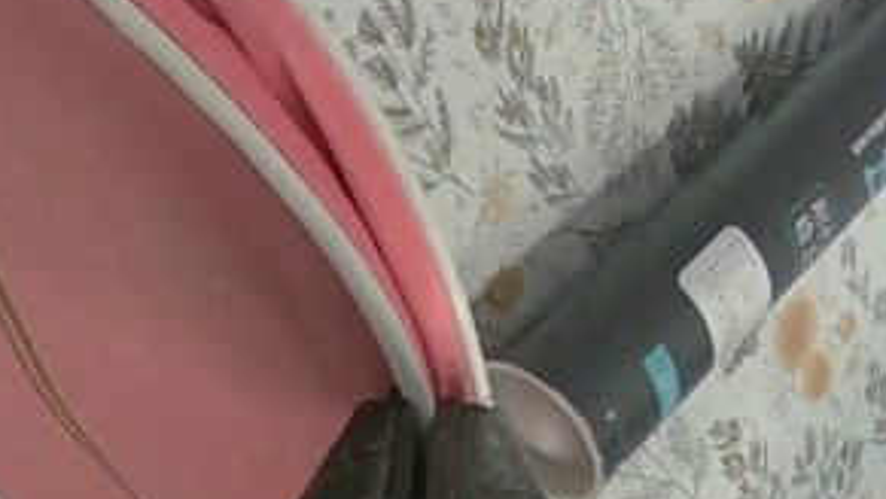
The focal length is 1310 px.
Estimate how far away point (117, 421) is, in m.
0.186
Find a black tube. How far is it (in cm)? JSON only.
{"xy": [598, 369], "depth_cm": 48.5}
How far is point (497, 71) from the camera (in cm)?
49.8
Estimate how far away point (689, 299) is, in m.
0.512
